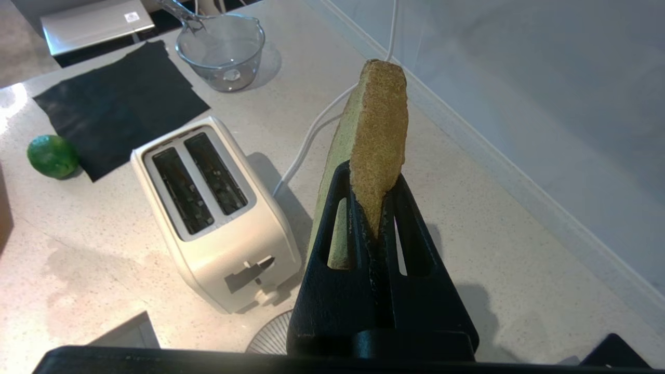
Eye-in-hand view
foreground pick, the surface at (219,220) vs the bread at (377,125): bread at (377,125)
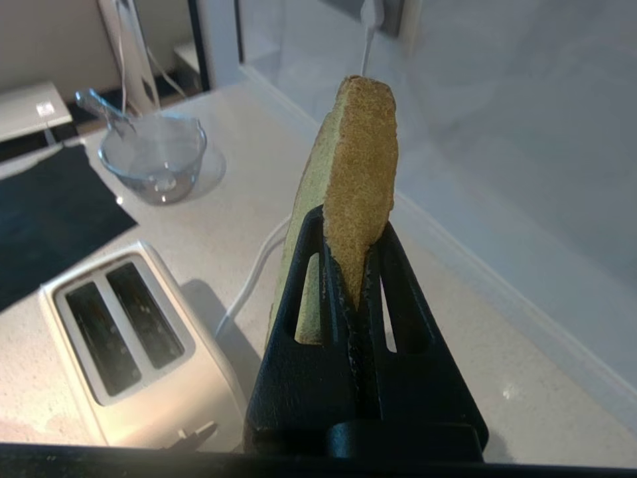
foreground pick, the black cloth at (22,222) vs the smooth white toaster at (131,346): smooth white toaster
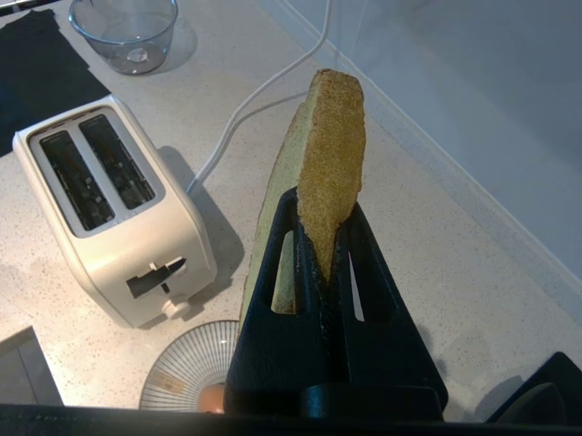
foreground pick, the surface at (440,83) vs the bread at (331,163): bread at (331,163)
